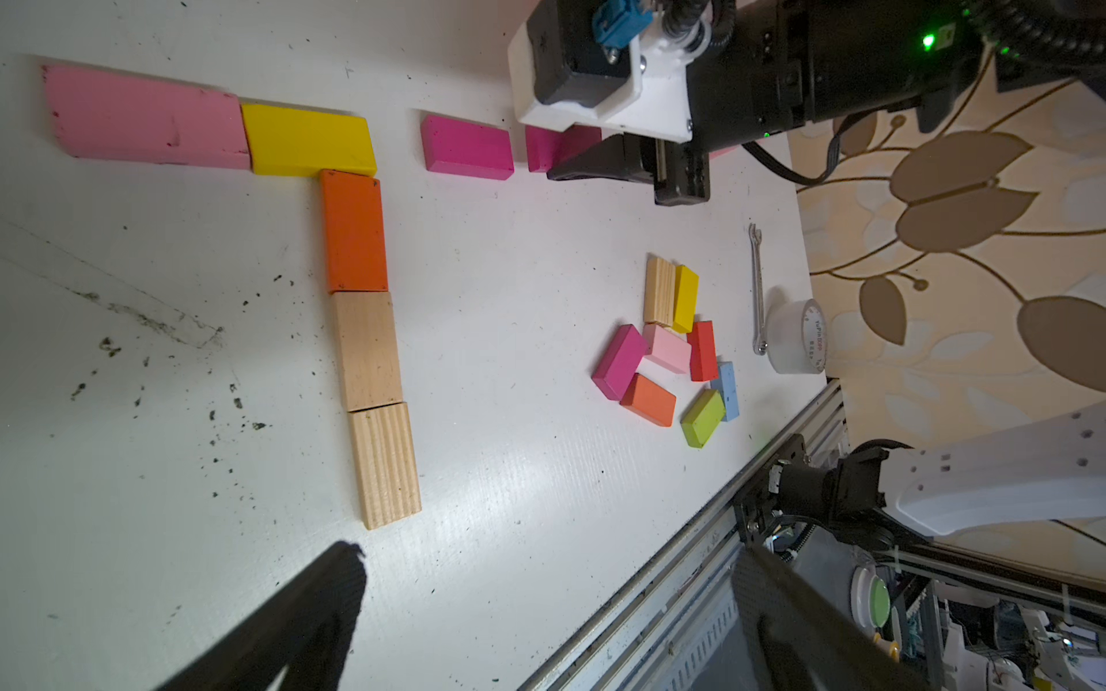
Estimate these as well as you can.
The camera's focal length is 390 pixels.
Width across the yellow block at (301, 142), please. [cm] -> 3.2 cm
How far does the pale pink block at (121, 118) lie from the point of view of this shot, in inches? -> 6.2 in
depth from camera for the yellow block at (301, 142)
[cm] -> 19.7 cm
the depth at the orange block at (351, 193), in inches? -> 8.2 in
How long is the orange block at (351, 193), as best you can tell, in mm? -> 60 mm
